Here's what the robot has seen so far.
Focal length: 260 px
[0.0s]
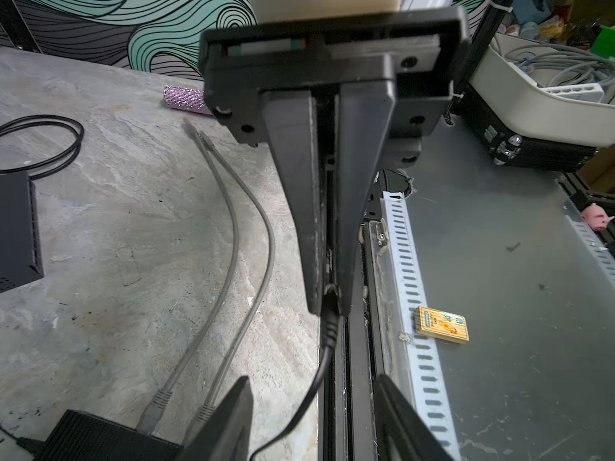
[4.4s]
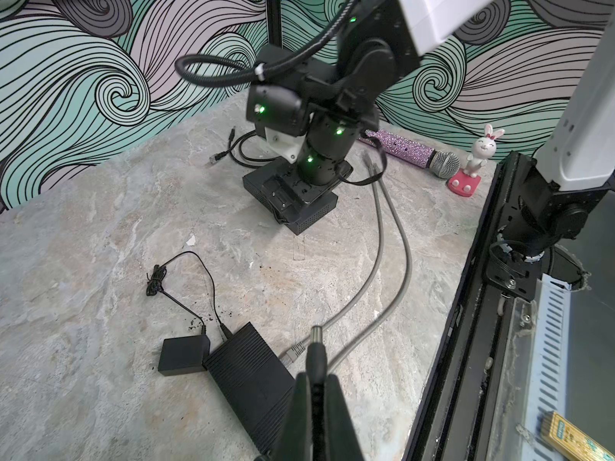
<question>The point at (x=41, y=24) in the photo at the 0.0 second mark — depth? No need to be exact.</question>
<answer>0.61 m</answer>
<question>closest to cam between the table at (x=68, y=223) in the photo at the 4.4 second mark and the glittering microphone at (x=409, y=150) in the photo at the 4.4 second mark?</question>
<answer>the table</answer>
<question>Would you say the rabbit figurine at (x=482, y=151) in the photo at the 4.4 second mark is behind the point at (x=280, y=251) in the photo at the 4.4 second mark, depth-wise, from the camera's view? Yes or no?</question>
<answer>yes</answer>
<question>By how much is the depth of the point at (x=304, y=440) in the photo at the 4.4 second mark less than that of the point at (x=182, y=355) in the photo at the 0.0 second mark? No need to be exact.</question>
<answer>0.21 m</answer>
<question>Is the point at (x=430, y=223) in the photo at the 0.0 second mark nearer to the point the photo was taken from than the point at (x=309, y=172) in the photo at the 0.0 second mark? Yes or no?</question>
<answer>no</answer>
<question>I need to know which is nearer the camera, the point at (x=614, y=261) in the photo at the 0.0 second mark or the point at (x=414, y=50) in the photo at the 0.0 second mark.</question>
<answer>the point at (x=414, y=50) in the photo at the 0.0 second mark</answer>
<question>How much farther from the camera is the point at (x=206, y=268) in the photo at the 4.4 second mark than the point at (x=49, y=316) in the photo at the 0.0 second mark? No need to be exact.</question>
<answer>0.12 m</answer>
